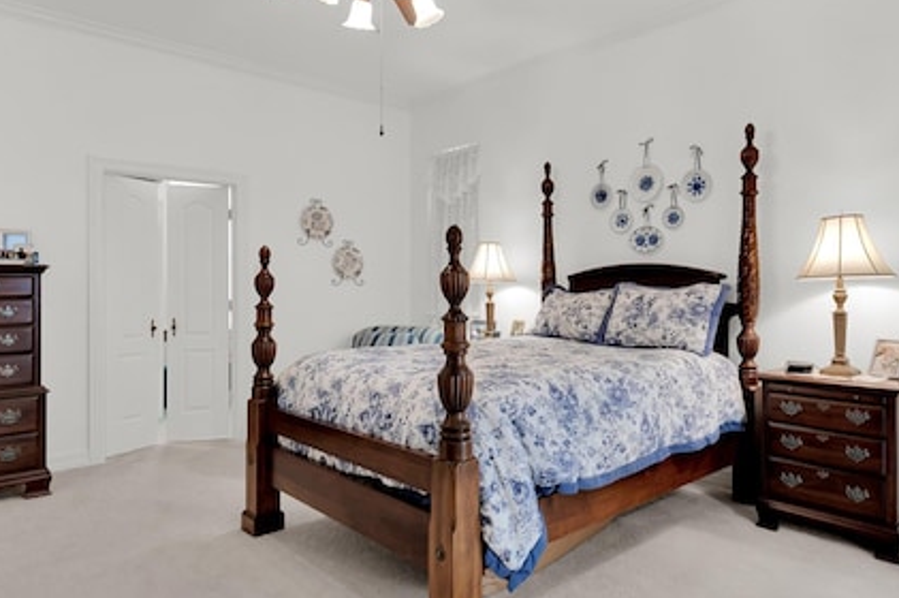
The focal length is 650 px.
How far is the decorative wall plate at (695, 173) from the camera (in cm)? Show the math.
Edge pixels: (702, 148), (688, 198)
Real size ≈ 33.0 cm
Apparent size = sqrt((702 - 688)^2 + (198 - 148)^2) = 52 px
Distance from the camera = focal length * real size / apparent size = 650 * 33.0 / 52 = 412.5 cm
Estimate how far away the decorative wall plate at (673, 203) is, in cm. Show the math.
Edge pixels: (669, 184), (675, 229)
Real size ≈ 29.9 cm
Apparent size = sqrt((675 - 669)^2 + (229 - 184)^2) = 45 px
Distance from the camera = focal length * real size / apparent size = 650 * 29.9 / 45 = 431.9 cm
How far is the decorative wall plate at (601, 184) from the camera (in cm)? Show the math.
Edge pixels: (601, 160), (601, 208)
Real size ≈ 34.9 cm
Apparent size = 208 - 160 = 48 px
Distance from the camera = focal length * real size / apparent size = 650 * 34.9 / 48 = 472.6 cm
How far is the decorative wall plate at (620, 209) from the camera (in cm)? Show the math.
Edge pixels: (625, 189), (620, 234)
Real size ≈ 31.7 cm
Apparent size = sqrt((625 - 620)^2 + (234 - 189)^2) = 45 px
Distance from the camera = focal length * real size / apparent size = 650 * 31.7 / 45 = 457.9 cm
